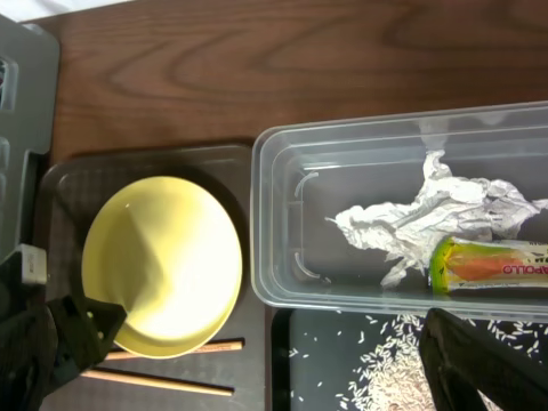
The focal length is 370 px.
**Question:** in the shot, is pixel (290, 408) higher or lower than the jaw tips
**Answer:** Lower.

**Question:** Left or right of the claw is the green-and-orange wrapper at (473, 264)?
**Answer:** Right.

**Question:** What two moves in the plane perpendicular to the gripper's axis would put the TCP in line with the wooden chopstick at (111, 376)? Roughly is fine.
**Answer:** 13 cm left; 27 cm down.

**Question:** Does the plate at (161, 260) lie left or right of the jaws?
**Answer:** Left.

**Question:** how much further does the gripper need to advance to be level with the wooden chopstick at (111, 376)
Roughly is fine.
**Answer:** 21 cm.

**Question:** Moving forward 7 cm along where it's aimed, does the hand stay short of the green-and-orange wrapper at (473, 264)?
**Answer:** Yes.

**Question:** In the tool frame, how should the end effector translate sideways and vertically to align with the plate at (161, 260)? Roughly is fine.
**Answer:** 8 cm left; 15 cm down.

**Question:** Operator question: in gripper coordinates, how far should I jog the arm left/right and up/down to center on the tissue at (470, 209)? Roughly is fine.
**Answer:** 19 cm right; 6 cm down.

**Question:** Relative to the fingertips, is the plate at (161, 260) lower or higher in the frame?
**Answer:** Higher.

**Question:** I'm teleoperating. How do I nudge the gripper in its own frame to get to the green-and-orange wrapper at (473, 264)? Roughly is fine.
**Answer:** 19 cm right; 9 cm down; 17 cm forward.

